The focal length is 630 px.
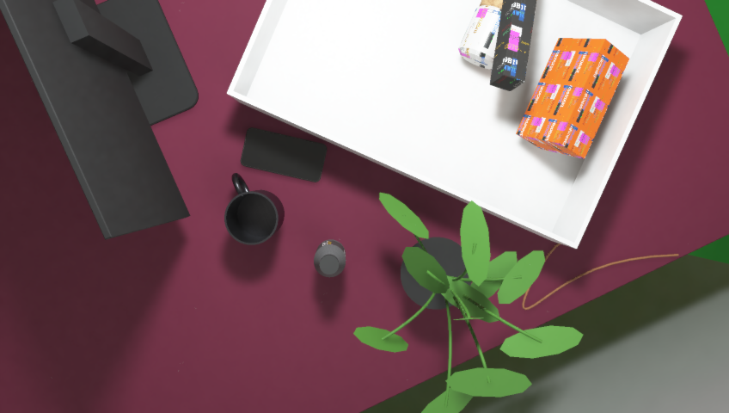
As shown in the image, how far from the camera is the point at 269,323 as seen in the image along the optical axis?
1104mm

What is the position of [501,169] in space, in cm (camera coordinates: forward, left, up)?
(110.2, -24.1, 6.6)

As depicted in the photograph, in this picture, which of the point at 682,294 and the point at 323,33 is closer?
the point at 323,33

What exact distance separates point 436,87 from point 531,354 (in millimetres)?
516

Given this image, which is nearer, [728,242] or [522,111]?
[522,111]

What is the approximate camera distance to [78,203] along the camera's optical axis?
3.551 ft

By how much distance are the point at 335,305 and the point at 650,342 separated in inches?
25.82

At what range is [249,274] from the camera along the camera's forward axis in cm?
109.9

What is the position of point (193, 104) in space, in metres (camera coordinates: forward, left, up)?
(1.072, 0.292, 0.174)

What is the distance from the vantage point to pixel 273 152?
1081mm

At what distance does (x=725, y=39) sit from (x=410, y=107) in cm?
147.0

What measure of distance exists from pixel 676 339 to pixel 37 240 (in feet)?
3.946

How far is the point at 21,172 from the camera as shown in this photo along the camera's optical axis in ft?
3.532

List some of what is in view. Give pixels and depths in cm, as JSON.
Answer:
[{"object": "jar", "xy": [482, 34], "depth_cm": 101.6}, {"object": "box", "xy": [572, 95], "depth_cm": 99.2}, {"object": "mug", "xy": [253, 213], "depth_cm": 109.0}]

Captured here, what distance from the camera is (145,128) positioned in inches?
38.32

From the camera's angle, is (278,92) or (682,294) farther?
(682,294)

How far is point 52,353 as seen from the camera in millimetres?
1094

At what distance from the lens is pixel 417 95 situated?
3.577ft
